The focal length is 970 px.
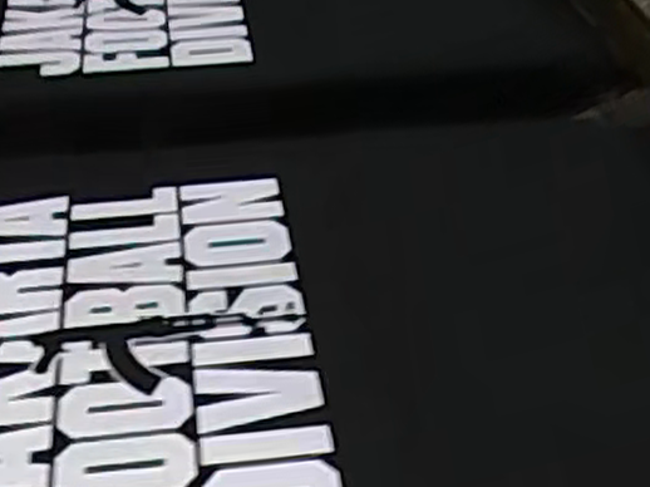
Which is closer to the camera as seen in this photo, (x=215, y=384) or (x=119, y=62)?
(x=215, y=384)

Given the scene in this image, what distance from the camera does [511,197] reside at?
82.6cm

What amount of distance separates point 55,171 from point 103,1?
0.282 metres

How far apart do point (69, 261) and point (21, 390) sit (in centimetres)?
11.4

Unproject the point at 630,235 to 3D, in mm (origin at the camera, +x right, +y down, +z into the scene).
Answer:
(253, -8, 830)

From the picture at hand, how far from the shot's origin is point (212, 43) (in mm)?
908

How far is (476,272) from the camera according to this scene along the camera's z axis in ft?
2.761

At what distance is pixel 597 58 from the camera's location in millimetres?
893

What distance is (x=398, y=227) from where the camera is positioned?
81.1 cm

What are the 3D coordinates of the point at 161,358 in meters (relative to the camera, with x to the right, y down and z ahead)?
(-0.102, 0.072, 0.604)

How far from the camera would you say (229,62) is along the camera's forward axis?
886 millimetres

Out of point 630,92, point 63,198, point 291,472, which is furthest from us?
point 630,92

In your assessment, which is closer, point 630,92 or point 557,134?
point 557,134

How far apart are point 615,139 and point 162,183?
0.377 m

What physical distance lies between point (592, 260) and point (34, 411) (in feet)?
1.599

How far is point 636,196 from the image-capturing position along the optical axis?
0.825 m

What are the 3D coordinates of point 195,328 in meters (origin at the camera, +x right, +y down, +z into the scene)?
(-0.084, 0.054, 0.622)

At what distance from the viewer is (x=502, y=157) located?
822 millimetres

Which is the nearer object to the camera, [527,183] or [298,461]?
[298,461]

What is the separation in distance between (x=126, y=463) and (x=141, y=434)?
0.069 ft

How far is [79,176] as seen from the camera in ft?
2.418

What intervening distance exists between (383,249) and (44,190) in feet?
0.922

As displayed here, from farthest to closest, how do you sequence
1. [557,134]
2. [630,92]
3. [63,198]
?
[630,92] > [557,134] > [63,198]
